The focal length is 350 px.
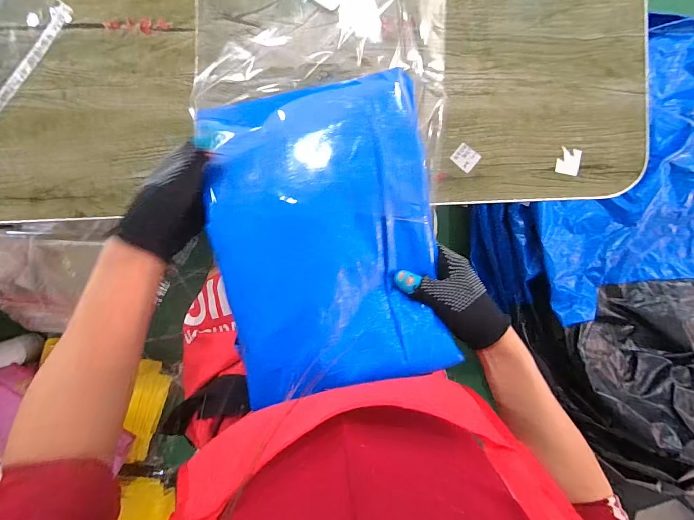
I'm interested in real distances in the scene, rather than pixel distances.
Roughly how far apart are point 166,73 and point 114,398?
35.2 cm

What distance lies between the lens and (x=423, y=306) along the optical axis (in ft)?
1.182

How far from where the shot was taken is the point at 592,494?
0.342 metres

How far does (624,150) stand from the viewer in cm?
43.8

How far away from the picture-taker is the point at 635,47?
431mm

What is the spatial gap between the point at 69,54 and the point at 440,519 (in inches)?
22.15

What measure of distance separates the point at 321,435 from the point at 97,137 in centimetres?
40.2

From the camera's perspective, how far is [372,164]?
33.6 centimetres

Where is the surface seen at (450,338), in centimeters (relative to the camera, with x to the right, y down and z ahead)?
(10.4, 7.9, 35.3)

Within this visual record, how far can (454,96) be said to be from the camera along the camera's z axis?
0.420 metres

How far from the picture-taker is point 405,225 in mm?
349

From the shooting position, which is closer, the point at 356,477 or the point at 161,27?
the point at 356,477

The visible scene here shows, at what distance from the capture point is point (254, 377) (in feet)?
1.040

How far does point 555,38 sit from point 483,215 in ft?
1.442

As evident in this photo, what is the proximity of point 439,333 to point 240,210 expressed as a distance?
0.227 metres

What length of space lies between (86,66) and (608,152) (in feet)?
2.092

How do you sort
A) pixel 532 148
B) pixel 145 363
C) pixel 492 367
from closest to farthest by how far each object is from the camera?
pixel 492 367 → pixel 532 148 → pixel 145 363

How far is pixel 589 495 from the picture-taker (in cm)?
34.1

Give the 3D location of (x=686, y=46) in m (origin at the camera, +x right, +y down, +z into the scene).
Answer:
(0.821, -0.517, 0.820)

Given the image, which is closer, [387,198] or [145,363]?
[387,198]

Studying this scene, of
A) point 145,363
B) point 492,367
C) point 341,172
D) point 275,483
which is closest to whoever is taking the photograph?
point 275,483

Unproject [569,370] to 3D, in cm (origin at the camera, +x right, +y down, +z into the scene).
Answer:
(45.3, 22.4, 71.7)
